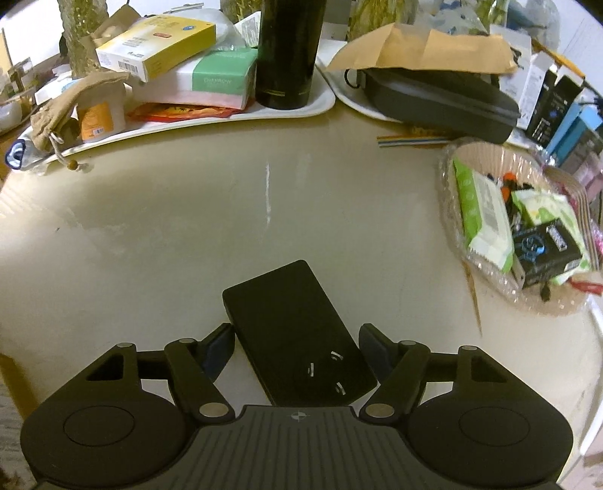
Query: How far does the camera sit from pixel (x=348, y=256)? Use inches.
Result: 8.2 in
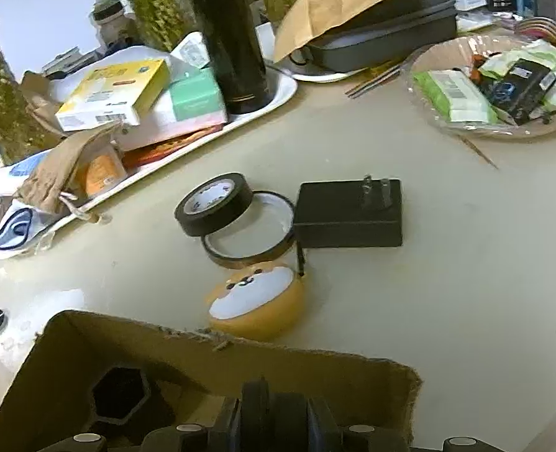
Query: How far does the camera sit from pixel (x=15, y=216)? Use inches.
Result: 17.2 in
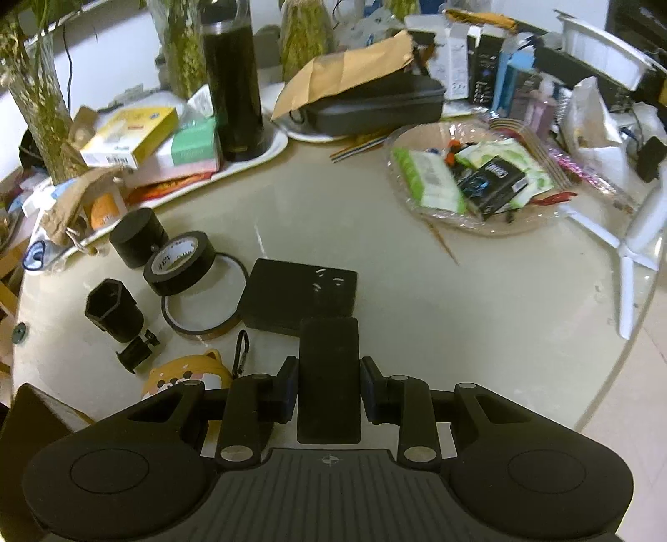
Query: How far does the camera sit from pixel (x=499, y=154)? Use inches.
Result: 13.0 in
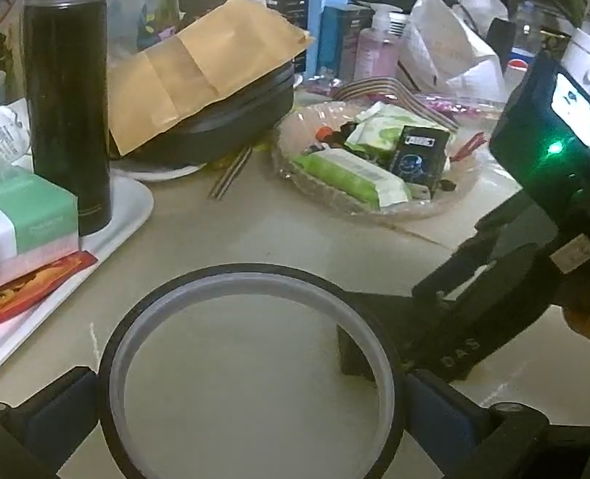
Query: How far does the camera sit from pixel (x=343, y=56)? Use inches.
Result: 29.7 in
